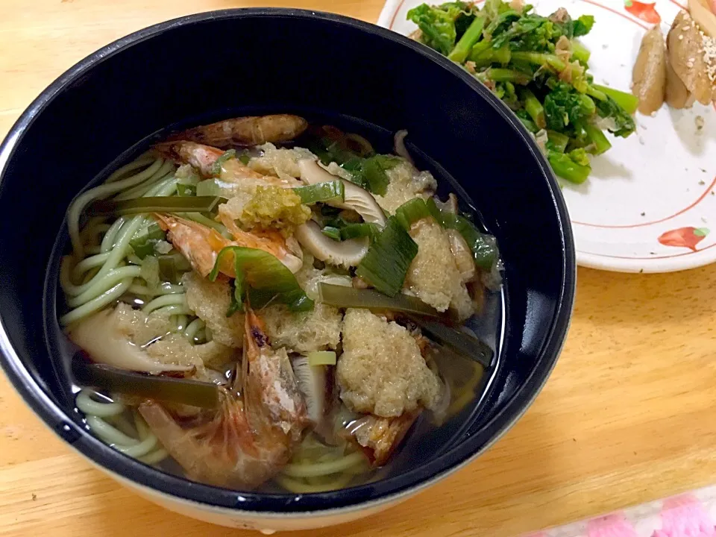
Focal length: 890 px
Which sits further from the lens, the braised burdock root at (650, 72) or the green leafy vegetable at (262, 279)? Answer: the braised burdock root
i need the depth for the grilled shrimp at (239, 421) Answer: 243 millimeters
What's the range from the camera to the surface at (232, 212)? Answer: 257 millimeters
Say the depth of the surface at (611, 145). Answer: 369 millimeters
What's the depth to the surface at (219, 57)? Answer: 273 millimeters
